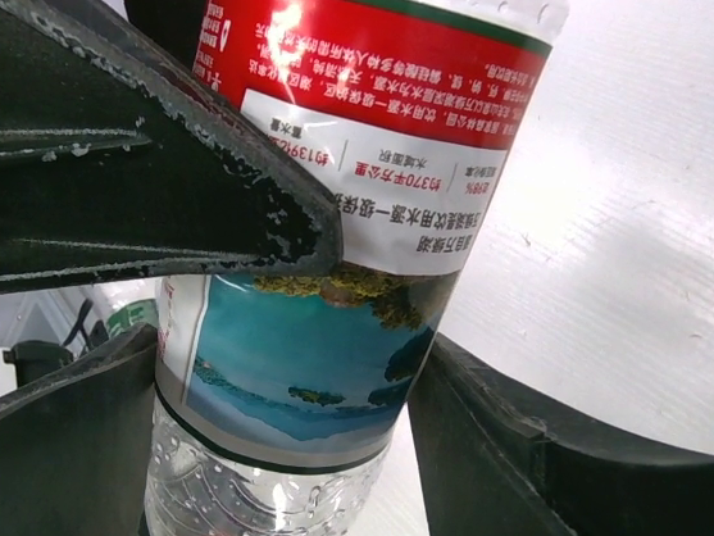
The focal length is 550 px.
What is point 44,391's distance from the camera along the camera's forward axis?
8.8 cm

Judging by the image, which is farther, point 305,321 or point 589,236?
point 589,236

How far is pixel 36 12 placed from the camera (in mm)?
71

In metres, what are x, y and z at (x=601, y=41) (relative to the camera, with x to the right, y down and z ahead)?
(0.157, -0.147, 0.375)

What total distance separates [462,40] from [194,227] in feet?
0.162

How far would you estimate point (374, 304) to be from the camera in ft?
0.311

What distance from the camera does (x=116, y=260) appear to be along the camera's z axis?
91 millimetres

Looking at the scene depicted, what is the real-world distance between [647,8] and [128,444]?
1.293 ft

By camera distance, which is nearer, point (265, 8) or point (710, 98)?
point (265, 8)

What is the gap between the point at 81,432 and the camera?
3.27 inches

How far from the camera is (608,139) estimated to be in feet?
1.195

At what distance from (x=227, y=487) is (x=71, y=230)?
61 millimetres

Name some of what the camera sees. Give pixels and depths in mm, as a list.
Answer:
- label (307, 360): 97 mm

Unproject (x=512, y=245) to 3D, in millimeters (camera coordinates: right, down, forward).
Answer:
(103, -15, 386)

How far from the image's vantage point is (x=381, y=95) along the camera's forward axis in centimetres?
8.2

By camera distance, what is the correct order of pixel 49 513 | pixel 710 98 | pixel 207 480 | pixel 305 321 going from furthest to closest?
pixel 710 98, pixel 207 480, pixel 305 321, pixel 49 513

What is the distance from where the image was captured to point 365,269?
9.2 cm

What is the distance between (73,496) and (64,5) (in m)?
0.073
